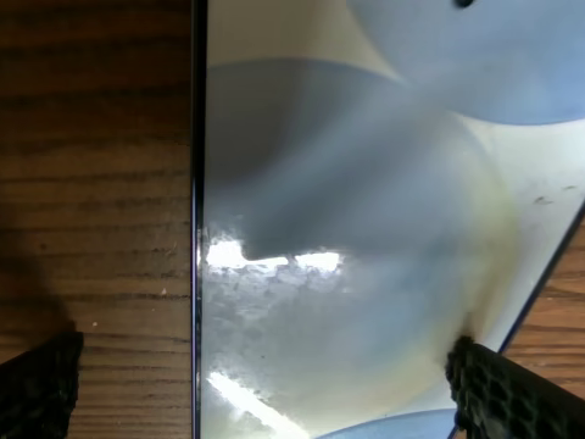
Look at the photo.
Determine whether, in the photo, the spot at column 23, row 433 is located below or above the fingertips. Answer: Below
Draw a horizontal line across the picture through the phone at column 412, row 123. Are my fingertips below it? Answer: Yes
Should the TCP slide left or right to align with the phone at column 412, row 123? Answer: Right
